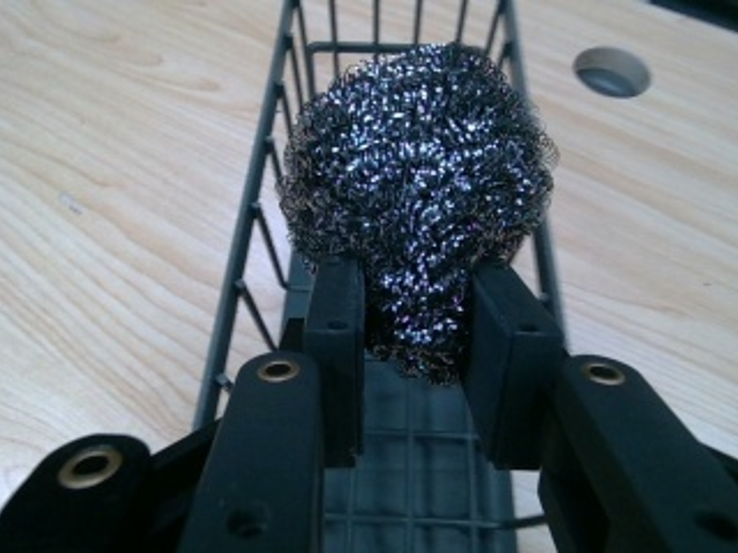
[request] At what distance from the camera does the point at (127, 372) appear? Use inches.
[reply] Maybe 9.0 inches.
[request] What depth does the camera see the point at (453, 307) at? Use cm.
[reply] 9.5 centimeters from the camera.
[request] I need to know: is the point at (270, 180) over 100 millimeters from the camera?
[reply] yes
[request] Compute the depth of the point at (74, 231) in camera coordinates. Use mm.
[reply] Roughly 266 millimeters from the viewpoint.
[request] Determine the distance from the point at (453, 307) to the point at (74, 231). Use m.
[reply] Looks like 0.245 meters.
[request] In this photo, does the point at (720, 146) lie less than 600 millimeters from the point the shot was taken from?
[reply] yes
